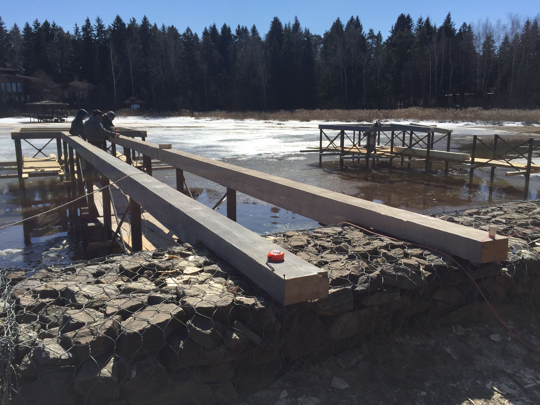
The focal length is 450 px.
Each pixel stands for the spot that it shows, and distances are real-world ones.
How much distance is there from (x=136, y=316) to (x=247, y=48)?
71051 mm

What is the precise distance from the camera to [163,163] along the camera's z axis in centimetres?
1622

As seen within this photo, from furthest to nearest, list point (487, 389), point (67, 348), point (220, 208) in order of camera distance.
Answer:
1. point (220, 208)
2. point (487, 389)
3. point (67, 348)

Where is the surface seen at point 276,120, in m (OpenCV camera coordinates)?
(0.62, -8.40, 45.66)

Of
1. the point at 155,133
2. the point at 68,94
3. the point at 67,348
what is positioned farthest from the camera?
the point at 68,94

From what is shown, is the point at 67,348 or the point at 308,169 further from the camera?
the point at 308,169

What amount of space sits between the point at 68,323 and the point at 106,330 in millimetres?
245

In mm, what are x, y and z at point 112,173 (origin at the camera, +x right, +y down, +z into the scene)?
(-1981, -370, 5625)

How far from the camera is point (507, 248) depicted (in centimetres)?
315

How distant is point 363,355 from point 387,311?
324 millimetres

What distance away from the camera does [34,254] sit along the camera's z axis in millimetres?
7227

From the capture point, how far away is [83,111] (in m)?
11.6

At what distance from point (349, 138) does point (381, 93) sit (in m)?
47.3

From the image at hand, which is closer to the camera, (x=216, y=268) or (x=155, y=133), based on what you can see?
(x=216, y=268)

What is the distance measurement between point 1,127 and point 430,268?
119ft

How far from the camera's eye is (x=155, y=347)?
7.03 feet

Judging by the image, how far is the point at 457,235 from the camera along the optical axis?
10.3 feet

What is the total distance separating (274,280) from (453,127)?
3371 cm

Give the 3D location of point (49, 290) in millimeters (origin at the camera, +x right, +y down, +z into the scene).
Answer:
(-1282, 509, 2592)

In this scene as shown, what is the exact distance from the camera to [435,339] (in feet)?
9.63

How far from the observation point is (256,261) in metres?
2.56

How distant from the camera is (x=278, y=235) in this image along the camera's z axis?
150 inches

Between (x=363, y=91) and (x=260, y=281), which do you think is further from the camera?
(x=363, y=91)
